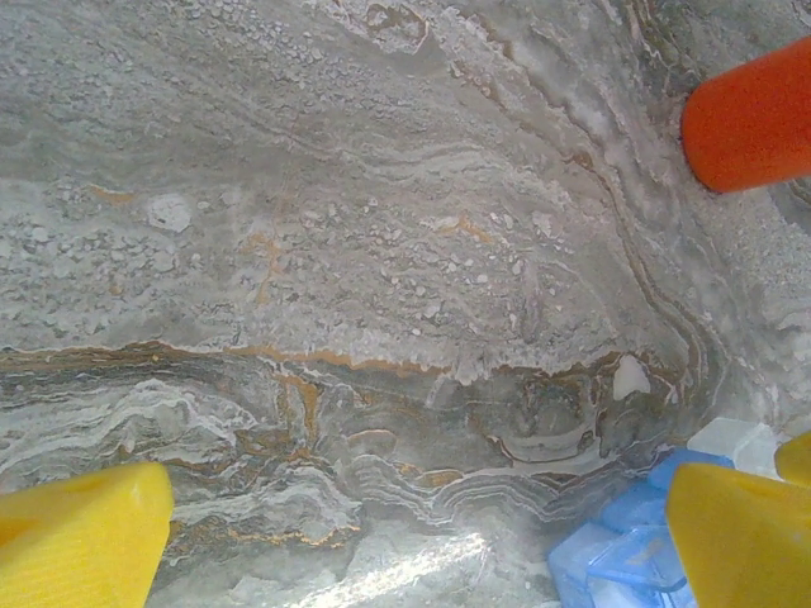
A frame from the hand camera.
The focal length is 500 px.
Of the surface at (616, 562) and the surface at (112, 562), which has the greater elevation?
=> the surface at (112, 562)
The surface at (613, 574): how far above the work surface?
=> 0.022m
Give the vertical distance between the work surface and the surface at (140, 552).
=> 0.053m
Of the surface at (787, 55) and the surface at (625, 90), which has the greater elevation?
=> the surface at (787, 55)
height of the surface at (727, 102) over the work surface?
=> 0.020m
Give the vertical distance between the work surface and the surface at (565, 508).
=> 0.000m
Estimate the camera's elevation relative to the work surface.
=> 0.146m
